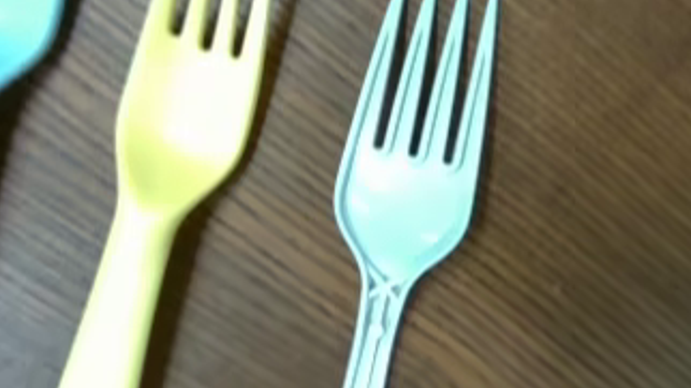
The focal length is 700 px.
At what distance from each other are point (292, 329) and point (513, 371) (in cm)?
5.1

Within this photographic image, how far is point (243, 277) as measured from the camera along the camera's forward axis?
0.158 meters

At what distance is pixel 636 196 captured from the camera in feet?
0.483

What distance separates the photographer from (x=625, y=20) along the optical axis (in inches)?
5.67

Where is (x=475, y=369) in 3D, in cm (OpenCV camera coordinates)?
(3.0, 4.0, 15.5)

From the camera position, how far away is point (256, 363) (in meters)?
0.159

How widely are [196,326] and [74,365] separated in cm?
2.6

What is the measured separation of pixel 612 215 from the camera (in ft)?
0.486

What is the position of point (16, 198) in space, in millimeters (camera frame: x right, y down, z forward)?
(-70, 1, 161)

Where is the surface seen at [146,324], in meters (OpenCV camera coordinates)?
(-0.042, 0.028, 0.153)

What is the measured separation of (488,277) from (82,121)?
0.093 m

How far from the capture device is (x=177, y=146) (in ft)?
0.497

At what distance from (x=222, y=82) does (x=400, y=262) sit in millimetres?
52

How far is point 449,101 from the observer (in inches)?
5.73

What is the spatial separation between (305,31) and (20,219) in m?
0.074

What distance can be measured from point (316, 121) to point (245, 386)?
62 mm

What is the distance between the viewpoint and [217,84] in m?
0.151

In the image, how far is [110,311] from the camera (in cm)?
15.2
